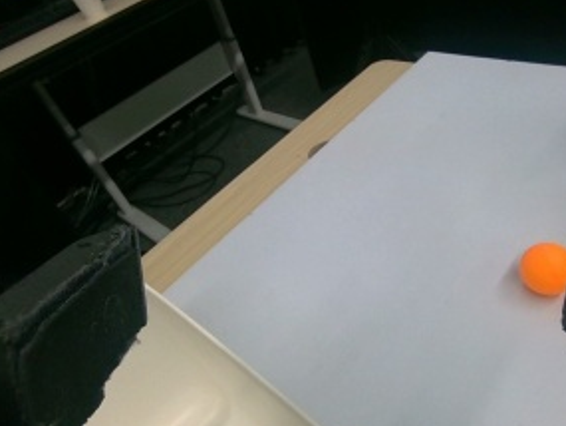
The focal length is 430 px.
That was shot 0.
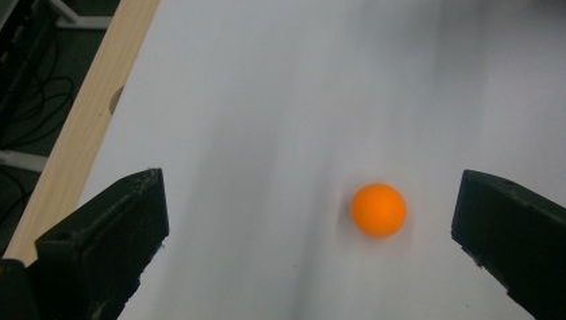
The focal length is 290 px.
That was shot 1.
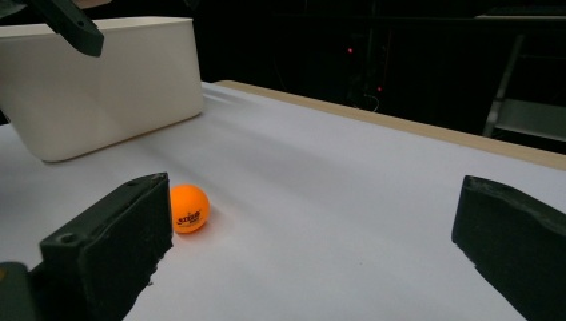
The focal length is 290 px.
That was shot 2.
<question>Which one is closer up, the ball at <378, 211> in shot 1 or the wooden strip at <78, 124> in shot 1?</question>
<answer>Going with the ball.</answer>
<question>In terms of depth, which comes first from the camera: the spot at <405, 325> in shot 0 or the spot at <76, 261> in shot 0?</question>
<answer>The spot at <76, 261> in shot 0 is the nearer one.</answer>
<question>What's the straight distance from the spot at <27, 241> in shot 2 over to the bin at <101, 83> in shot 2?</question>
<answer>roughly 19.8 centimeters</answer>
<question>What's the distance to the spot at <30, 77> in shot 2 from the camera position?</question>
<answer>Approximately 30.8 centimeters.</answer>
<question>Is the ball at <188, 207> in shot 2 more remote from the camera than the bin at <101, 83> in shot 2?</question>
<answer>no</answer>
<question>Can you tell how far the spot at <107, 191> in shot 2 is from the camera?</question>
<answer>30.6 centimeters.</answer>
